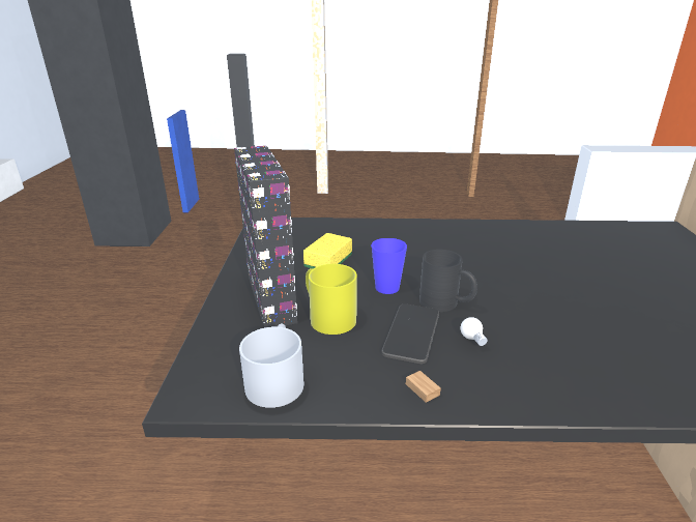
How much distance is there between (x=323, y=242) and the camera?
1.07 m

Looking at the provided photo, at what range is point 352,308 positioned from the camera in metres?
0.85

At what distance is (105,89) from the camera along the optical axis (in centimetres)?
218.1

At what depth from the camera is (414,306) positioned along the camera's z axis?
0.91m

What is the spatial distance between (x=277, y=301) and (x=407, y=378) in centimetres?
26.0

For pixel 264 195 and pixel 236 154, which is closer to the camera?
pixel 264 195

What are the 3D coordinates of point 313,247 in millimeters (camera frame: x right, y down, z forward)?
(-74, -30, 1057)

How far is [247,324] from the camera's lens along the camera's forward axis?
0.88 meters

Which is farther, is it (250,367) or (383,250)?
(383,250)

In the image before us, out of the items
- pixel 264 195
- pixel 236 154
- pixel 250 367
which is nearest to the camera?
pixel 250 367

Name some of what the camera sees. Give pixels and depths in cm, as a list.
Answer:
- phone (411, 334): 83.7 cm
- bulb (473, 330): 81.2 cm
- box (267, 234): 78.2 cm
- sponge (327, 251): 103.9 cm

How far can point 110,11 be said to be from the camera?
212.2 centimetres

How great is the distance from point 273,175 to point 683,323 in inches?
30.13

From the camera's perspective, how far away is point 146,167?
8.180 feet

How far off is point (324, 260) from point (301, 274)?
0.186ft

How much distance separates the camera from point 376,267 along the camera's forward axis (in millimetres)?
943

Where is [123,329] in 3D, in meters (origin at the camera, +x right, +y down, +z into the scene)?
(-0.865, 0.266, 1.919)

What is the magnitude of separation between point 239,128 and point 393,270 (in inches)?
49.69
